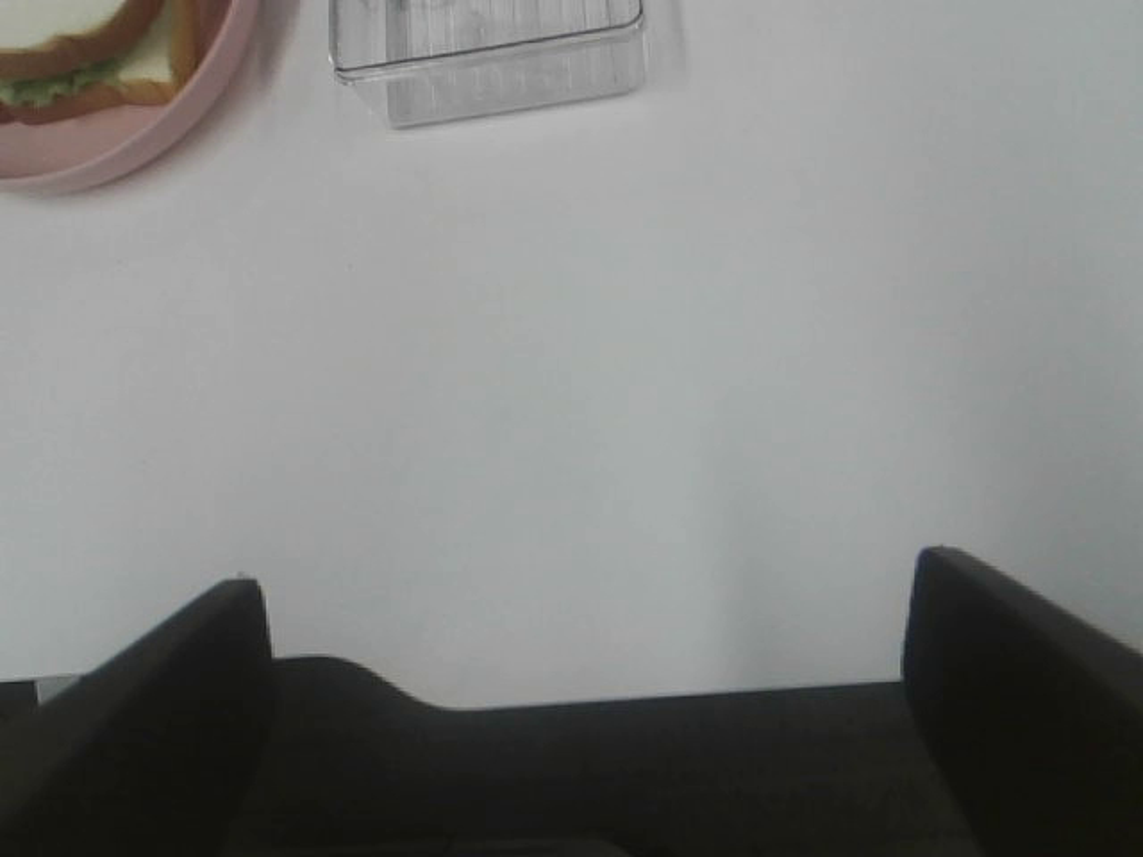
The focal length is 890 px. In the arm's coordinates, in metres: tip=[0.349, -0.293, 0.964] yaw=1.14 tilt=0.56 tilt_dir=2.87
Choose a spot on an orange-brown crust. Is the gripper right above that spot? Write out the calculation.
Orange-brown crust: pixel (61, 54)
Where the gripper would land: (615, 586)
Gap right in the picture ≈ -0.244 m
Gap up in the picture ≈ 0.234 m
Picture right, in the arm's axes = (cos(yaw), sin(yaw)) = (cos(1.14), sin(1.14)) = (0.418, 0.909)
Picture up, in the arm's axes = (-sin(yaw), cos(yaw)) = (-0.909, 0.418)
Move = gap right × picture right + gap up × picture up = -0.244 × (0.418, 0.909) + 0.234 × (-0.909, 0.418) = (-0.315, -0.124) m
Target = tip + move = (0.349, -0.293) + (-0.315, -0.124) = (0.034, -0.417) m
Length of the move = √((-0.315)² + (-0.124)²) = 0.339 m
Lined up (within 0.02 m)? 0.339 ≥ 0.02, so no
